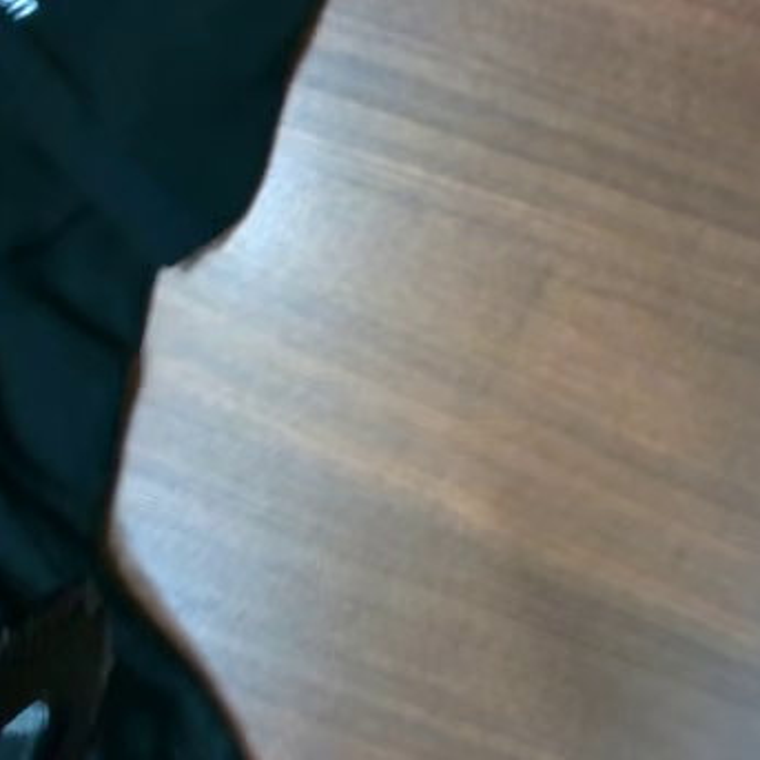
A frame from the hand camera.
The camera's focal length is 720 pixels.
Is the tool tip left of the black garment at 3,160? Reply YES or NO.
NO

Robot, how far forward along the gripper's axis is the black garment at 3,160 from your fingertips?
18.4 cm

